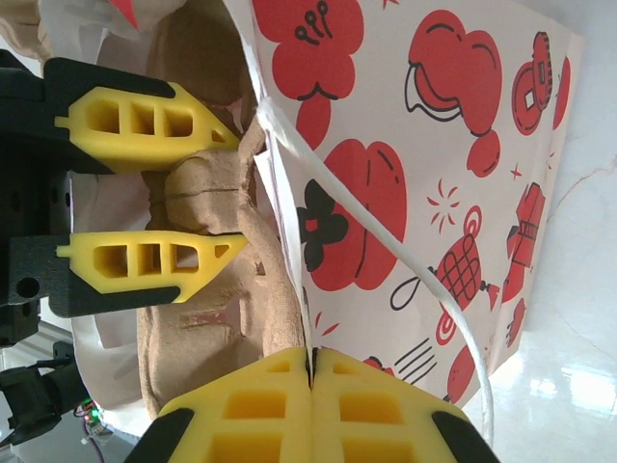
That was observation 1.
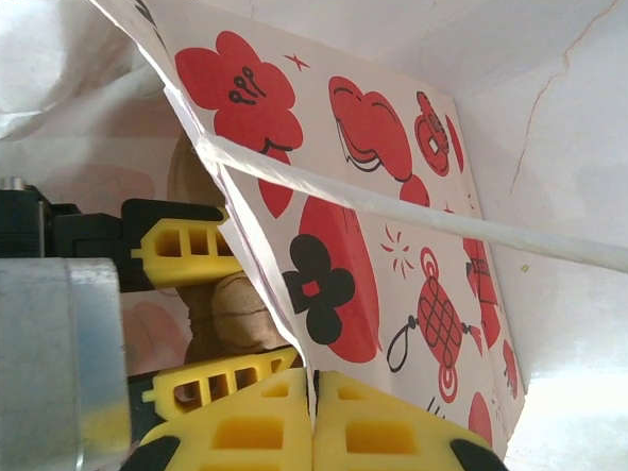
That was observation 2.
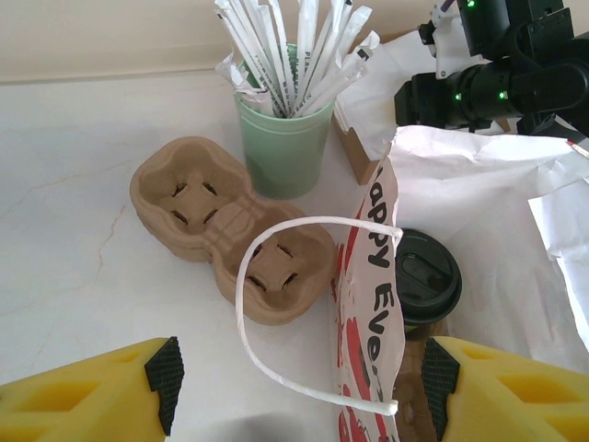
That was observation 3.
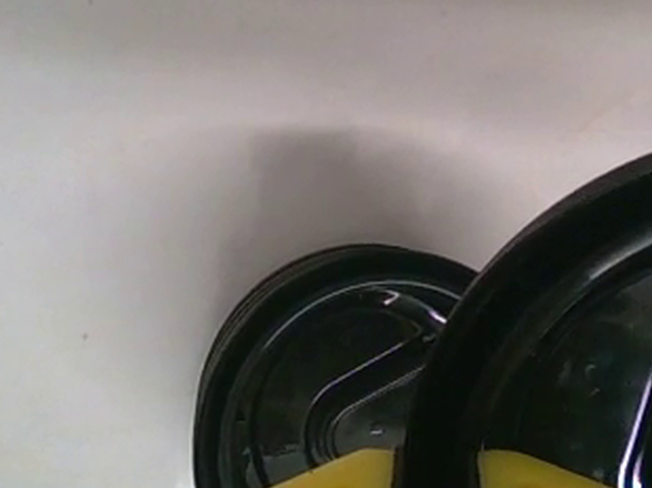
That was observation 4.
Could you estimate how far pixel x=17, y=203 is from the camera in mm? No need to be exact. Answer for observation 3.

453 millimetres

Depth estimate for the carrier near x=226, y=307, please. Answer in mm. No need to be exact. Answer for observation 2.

168 millimetres

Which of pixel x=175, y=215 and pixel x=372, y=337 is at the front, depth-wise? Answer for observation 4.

pixel x=372, y=337

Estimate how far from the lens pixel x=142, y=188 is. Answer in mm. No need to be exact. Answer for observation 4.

246 millimetres

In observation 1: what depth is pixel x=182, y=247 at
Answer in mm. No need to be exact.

139 millimetres

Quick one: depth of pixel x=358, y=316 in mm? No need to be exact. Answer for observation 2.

117 millimetres

